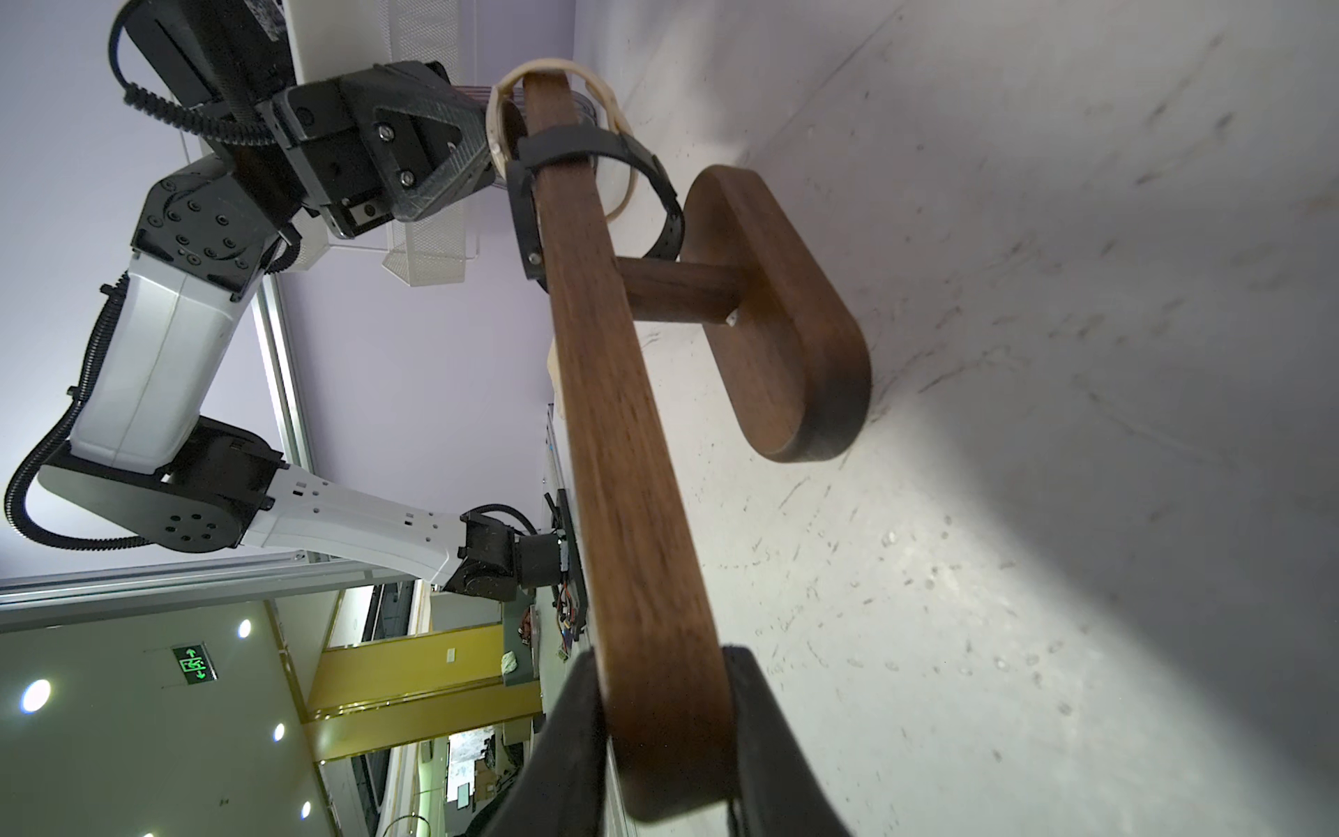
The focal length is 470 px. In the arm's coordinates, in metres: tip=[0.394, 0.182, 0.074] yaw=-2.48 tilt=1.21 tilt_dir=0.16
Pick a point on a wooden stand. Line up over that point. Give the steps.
Wooden stand: pixel (792, 356)
Going straight down, the gripper lands at: (914, 619)
Error right in the image: about -0.025 m
Error up in the image: about 0.065 m
Image right, in the arm's axes = (cos(yaw), sin(yaw)) = (cos(-2.48), sin(-2.48)) = (-0.789, -0.614)
Image up, in the arm's axes = (-sin(yaw), cos(yaw)) = (0.614, -0.789)
Move = error right * image right + error up * image up = -0.025 * (-0.789, -0.614) + 0.065 * (0.614, -0.789) = (0.060, -0.036) m
Goal = tip + move = (0.394, 0.182) + (0.060, -0.036) = (0.454, 0.146) m
Distance to move = sqrt(0.060^2 + (-0.036)^2) = 0.070 m
Lined up already (within 0.02 m)? 0.070 >= 0.02, so no
